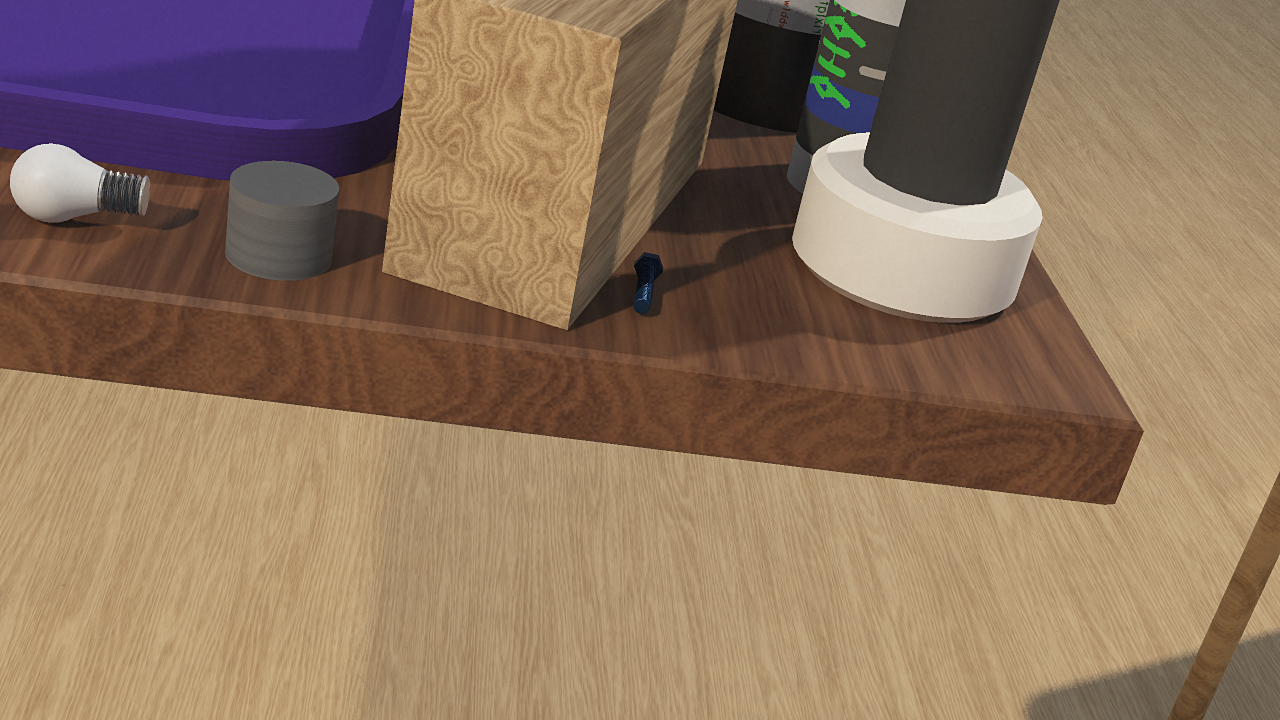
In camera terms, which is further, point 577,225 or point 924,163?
point 924,163

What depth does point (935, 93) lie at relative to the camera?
0.48 metres

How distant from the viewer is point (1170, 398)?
7.033 ft

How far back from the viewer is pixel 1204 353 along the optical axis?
2286 millimetres

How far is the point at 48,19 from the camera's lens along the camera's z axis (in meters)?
0.58

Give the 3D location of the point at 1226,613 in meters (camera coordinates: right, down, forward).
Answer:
(0.522, 0.226, 1.445)

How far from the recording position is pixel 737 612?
1570 mm

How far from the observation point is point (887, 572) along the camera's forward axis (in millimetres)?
1676

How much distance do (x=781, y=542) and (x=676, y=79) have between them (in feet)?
4.03

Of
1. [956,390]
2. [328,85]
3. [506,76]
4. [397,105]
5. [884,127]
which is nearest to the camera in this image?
[506,76]

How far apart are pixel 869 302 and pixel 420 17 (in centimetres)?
16.6

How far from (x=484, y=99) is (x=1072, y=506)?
1.54 metres

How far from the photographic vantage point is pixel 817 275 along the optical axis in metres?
0.52

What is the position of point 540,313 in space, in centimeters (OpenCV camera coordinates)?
(-2.8, -1.3, 45.7)

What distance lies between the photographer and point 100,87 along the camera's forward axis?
538 millimetres

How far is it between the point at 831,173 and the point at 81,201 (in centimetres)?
22.3

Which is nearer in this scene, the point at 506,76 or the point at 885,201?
the point at 506,76
